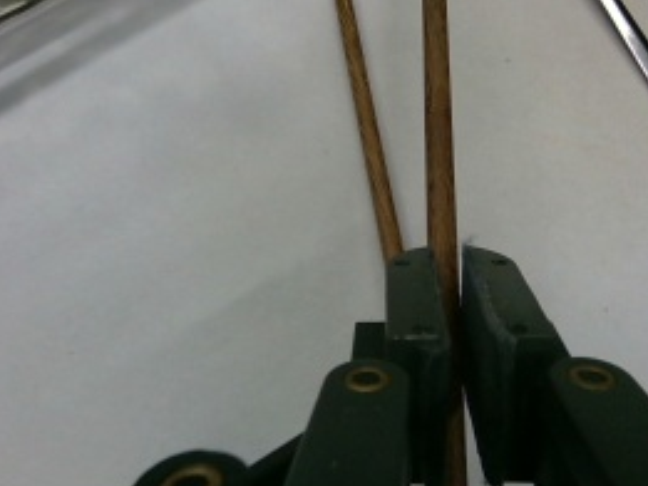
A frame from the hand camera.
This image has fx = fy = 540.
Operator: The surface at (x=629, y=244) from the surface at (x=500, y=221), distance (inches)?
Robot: 1.4 in
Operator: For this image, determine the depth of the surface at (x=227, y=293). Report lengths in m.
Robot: 0.144 m
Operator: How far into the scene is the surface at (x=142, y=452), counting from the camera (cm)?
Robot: 13.5 cm
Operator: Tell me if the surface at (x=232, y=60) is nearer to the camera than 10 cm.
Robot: no
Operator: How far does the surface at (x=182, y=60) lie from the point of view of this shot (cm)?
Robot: 16.8 cm
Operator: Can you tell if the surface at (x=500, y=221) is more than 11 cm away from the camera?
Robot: yes
